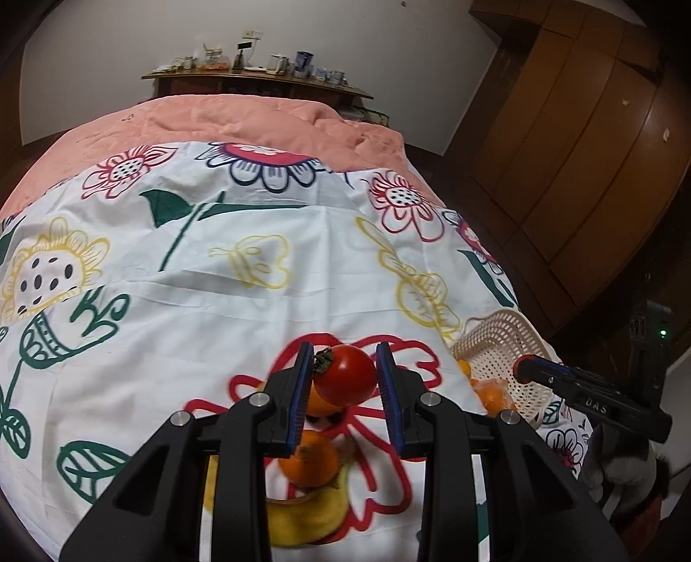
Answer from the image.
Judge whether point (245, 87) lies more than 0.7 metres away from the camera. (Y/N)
Y
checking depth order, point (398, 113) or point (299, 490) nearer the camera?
point (299, 490)
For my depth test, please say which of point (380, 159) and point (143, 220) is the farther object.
point (380, 159)
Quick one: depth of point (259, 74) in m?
1.61
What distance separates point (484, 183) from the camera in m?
1.90
